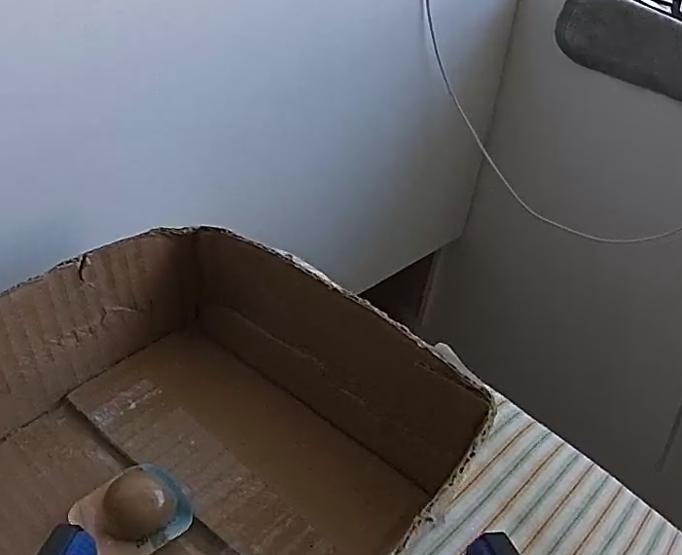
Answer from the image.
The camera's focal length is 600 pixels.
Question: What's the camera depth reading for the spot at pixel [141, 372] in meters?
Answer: 0.264 m

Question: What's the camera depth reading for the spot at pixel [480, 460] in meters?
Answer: 0.258 m

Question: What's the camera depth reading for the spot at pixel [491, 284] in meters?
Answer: 0.682 m

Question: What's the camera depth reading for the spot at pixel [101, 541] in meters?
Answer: 0.191 m

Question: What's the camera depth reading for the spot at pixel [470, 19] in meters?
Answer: 0.498 m

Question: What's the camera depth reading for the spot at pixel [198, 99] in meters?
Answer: 0.328 m

